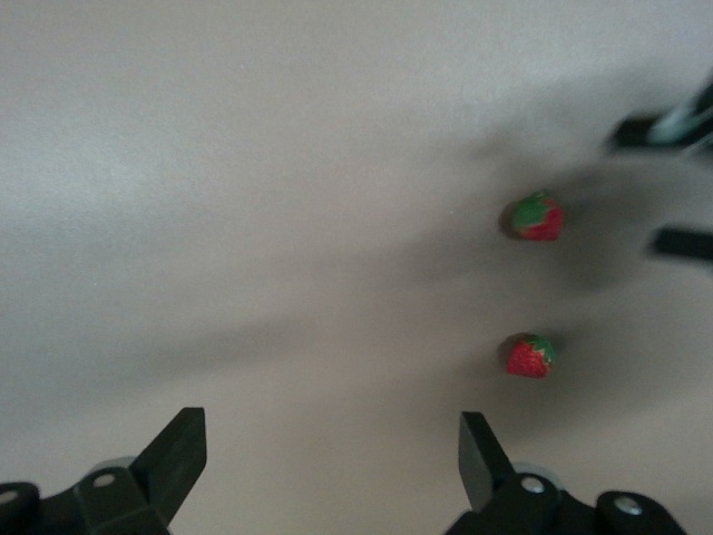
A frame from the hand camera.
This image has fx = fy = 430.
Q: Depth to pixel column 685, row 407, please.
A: ~14.7in
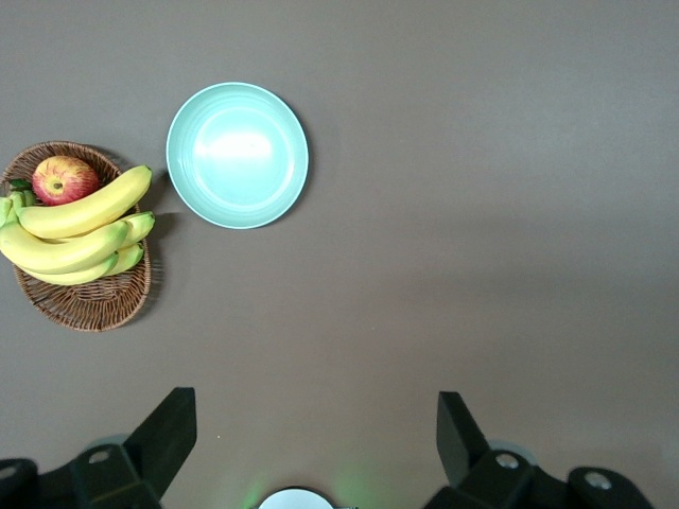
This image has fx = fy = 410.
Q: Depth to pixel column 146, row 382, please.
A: ~26.6in
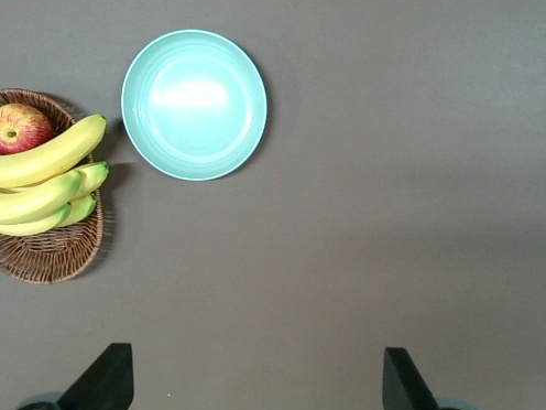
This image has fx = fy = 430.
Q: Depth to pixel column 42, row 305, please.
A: ~27.0in
